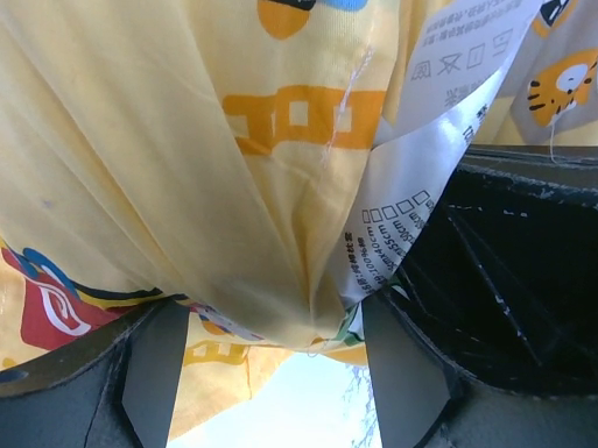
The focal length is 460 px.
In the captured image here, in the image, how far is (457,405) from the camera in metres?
0.07

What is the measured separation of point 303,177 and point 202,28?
0.04 m

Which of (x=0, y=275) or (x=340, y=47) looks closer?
(x=340, y=47)

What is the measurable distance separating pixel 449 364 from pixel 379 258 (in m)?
0.04

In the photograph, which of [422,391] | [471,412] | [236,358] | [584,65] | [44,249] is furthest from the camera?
[236,358]

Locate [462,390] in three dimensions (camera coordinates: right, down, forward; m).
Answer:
(0.025, 0.025, 0.069)

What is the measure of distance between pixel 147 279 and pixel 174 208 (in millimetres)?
23

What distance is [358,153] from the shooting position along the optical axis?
0.339 feet

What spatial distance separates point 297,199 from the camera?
0.11 m

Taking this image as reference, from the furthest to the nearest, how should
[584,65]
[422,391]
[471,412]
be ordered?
[584,65]
[422,391]
[471,412]

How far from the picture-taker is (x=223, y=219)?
10.8cm

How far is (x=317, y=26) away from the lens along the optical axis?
0.09m

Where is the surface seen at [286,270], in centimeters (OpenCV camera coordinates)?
(-0.3, 1.2, 11.5)

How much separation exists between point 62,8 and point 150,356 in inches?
3.01

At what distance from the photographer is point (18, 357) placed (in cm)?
15.7

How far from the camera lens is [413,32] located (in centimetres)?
10.6

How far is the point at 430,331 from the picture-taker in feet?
0.31

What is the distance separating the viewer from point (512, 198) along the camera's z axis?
0.359 ft

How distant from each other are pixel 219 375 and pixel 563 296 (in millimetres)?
138

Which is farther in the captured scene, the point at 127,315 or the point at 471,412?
the point at 127,315

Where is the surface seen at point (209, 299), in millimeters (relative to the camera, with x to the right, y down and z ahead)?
(-23, 20, 117)
